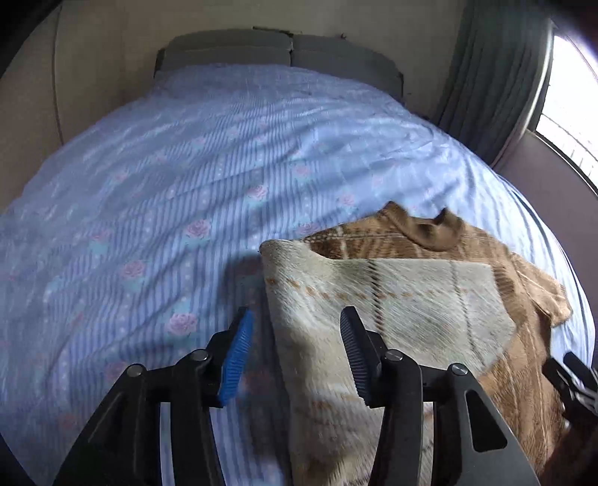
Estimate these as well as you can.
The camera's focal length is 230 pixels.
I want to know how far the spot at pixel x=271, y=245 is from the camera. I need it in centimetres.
about 16.2 centimetres
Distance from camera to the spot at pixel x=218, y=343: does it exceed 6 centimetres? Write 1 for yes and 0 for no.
1
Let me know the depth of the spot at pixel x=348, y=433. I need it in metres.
about 0.094 metres
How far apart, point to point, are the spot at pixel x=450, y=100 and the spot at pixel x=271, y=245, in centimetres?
about 243.9 centimetres
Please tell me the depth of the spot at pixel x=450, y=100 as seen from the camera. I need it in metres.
about 1.436 metres
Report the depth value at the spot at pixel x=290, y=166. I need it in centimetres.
about 26.7 centimetres
